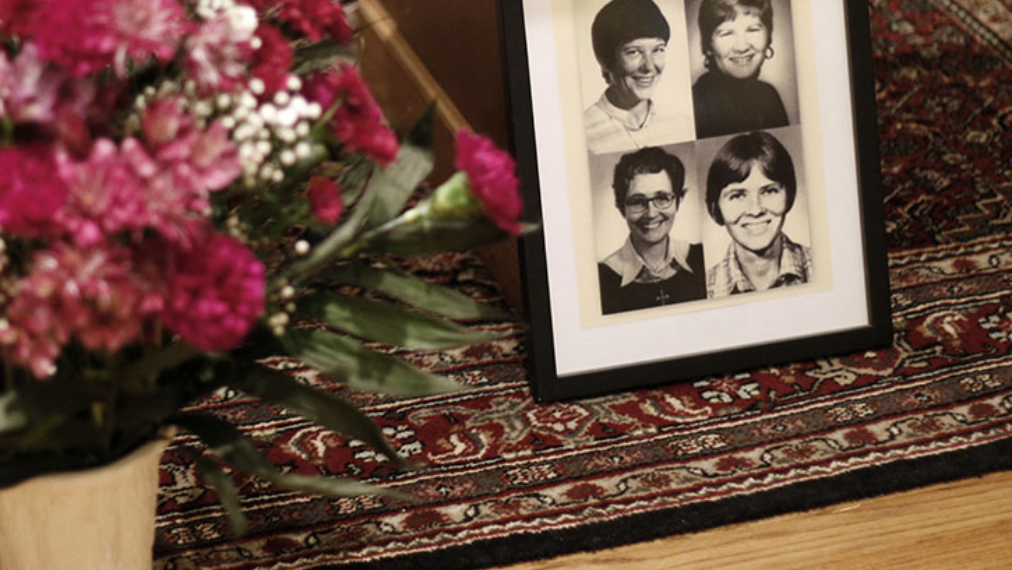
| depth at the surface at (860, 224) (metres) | 2.3 |
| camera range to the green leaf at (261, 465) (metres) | 1.7 |
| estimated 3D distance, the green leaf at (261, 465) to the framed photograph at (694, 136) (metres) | 0.8 |
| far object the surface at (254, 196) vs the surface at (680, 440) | surface at (680, 440) |
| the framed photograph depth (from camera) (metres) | 2.3 |
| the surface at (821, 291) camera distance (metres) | 2.3 |
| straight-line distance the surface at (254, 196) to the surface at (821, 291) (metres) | 0.8 |
